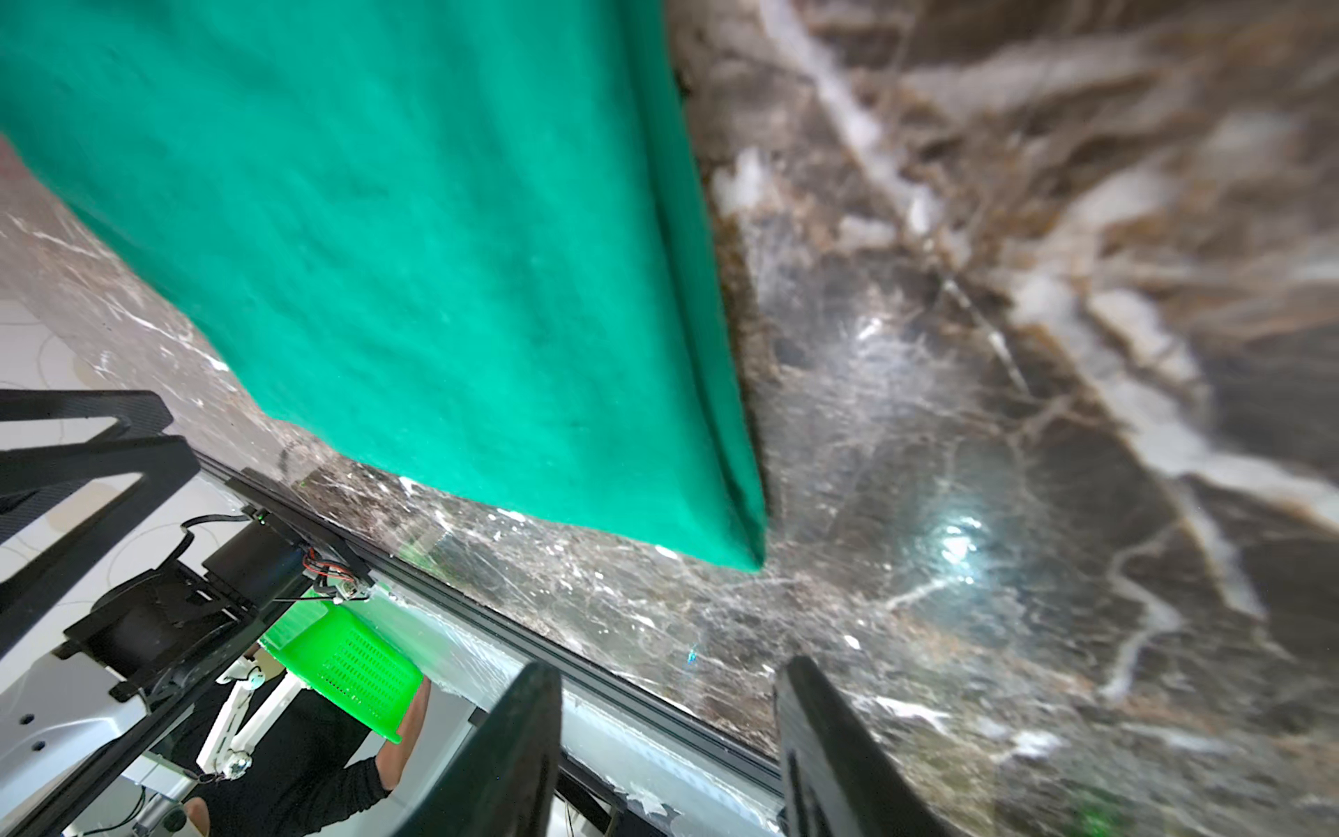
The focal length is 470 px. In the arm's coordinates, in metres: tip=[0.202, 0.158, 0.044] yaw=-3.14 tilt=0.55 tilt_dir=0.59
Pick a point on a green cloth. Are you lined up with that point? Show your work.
Green cloth: pixel (397, 187)
Where the gripper would land: (729, 552)
Error right in the picture ≈ -0.064 m
Error up in the picture ≈ 0.074 m
Picture right, in the arm's axes = (cos(yaw), sin(yaw)) = (cos(-3.14), sin(-3.14)) = (-1.000, -0.002)
Picture up, in the arm's axes = (-sin(yaw), cos(yaw)) = (0.002, -1.000)
Move = error right * picture right + error up * picture up = -0.064 * (-1.000, -0.002) + 0.074 * (0.002, -1.000) = (0.064, -0.074) m
New position = tip + move = (0.202, 0.158) + (0.064, -0.074) = (0.266, 0.084) m
Length of the move = sqrt(0.064^2 + (-0.074)^2) = 0.098 m
Lined up (within 0.02 m)? 0.098 >= 0.02, so no
